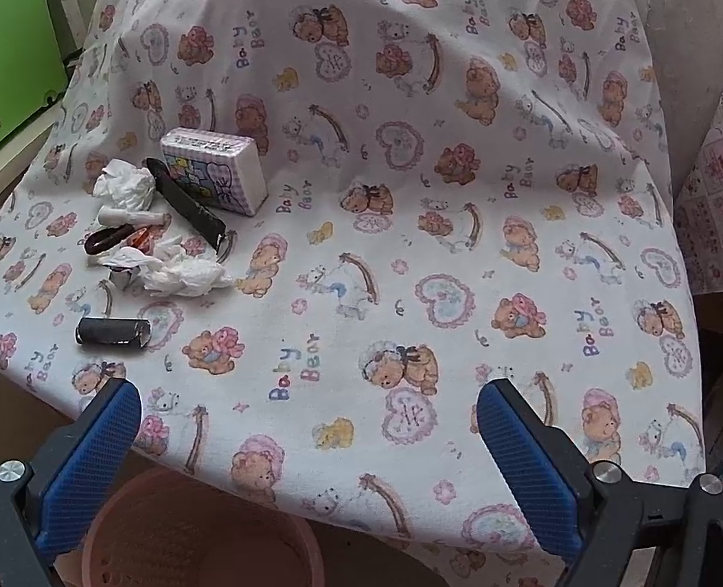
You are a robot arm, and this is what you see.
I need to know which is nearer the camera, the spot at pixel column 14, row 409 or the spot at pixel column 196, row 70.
The spot at pixel column 196, row 70.
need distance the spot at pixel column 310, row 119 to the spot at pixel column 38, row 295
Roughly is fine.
24 cm.
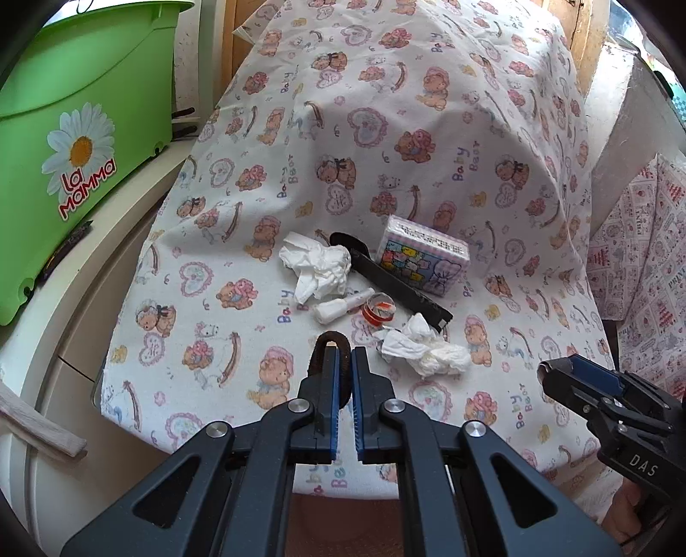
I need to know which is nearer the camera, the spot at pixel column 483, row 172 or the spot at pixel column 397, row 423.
The spot at pixel column 397, row 423.
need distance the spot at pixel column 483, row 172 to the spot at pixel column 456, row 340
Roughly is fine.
15 cm.
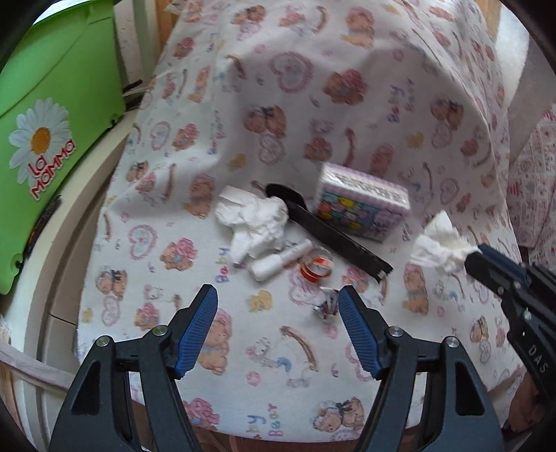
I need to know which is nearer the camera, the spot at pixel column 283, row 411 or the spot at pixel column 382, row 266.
The spot at pixel column 283, row 411.
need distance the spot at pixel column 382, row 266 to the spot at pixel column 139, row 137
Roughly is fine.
29 cm.
